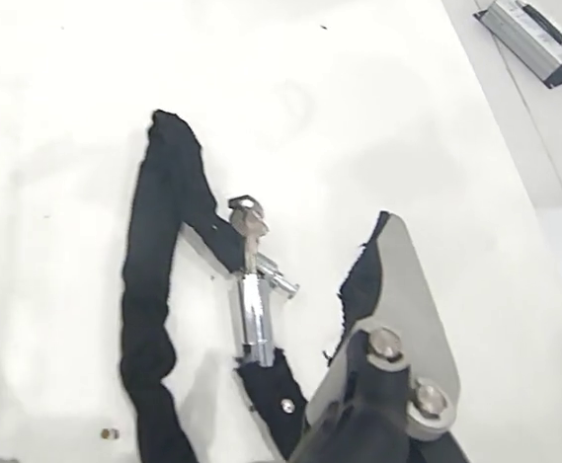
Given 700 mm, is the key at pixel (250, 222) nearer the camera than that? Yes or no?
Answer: yes
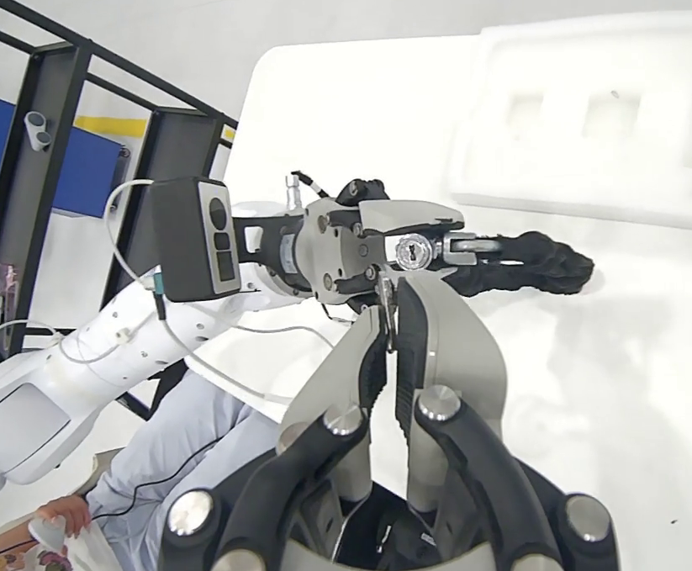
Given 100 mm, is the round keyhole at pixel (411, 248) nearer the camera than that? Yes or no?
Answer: no
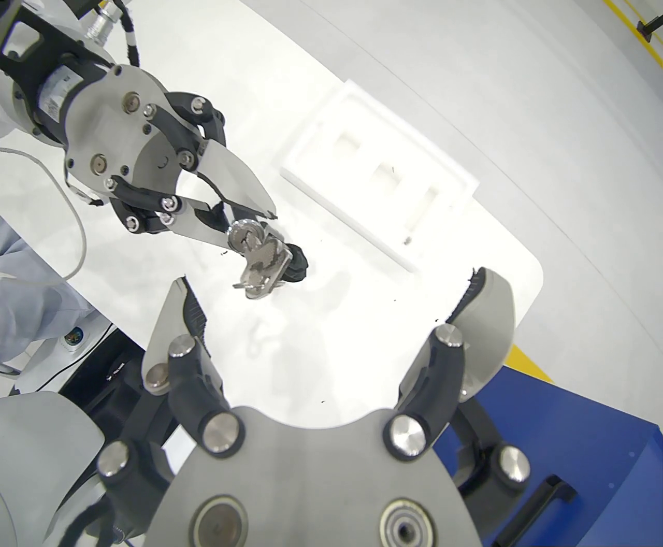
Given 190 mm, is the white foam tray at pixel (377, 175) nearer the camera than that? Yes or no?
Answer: no
